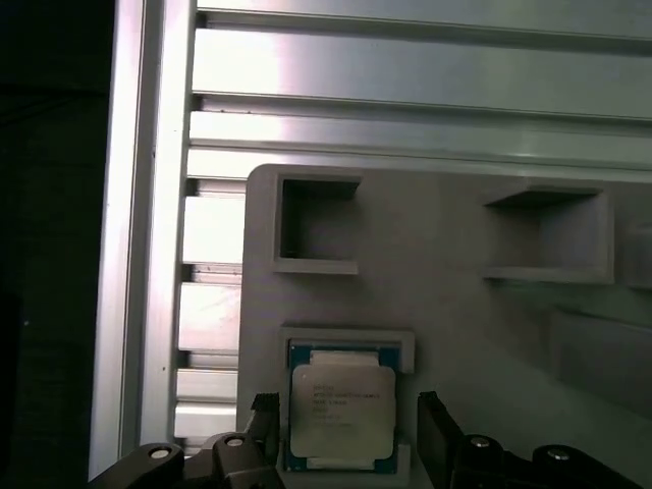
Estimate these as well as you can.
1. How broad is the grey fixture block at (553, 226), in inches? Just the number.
1.9
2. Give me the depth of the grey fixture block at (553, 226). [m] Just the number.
0.173
